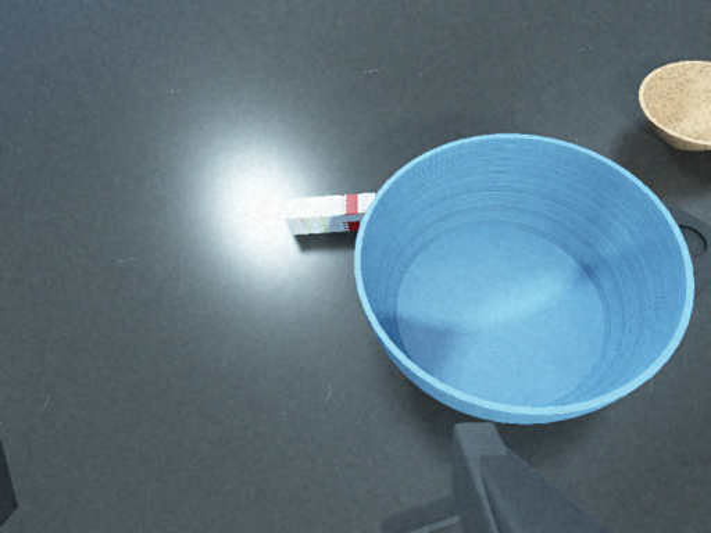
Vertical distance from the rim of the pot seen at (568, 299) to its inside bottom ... 0.080 m
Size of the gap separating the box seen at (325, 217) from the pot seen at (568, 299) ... 0.032 m
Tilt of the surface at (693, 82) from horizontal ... 52 degrees
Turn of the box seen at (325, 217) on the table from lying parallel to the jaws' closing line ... 2 degrees
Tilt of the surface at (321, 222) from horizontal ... 88 degrees
